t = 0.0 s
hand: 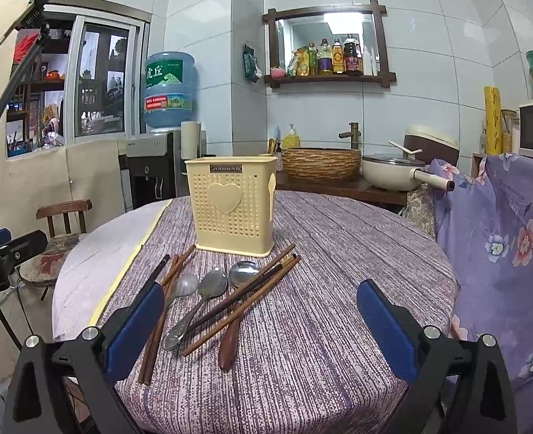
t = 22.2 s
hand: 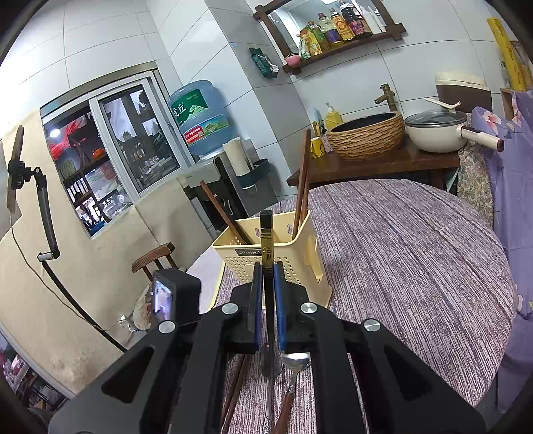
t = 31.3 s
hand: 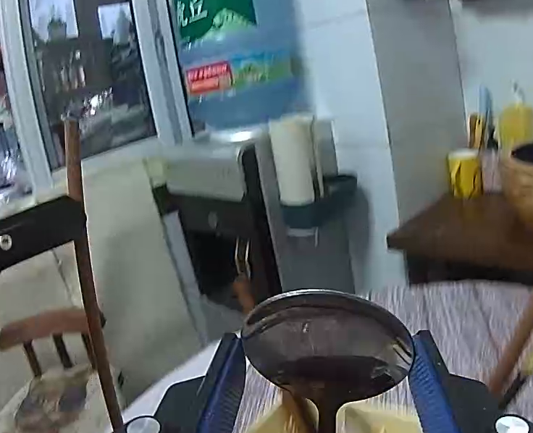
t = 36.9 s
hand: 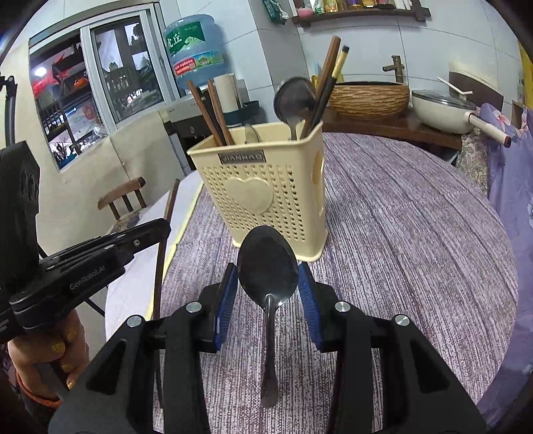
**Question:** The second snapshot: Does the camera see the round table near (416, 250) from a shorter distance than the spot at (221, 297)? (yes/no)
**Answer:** Yes

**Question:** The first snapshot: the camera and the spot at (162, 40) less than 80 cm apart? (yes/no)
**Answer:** No

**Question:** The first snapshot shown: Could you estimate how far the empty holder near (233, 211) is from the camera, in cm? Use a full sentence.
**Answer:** The empty holder near (233, 211) sits 37.0 cm from the camera.

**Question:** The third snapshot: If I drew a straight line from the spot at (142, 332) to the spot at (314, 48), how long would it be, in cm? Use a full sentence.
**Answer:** Going straight from the spot at (142, 332) to the spot at (314, 48) covers 82.7 cm.

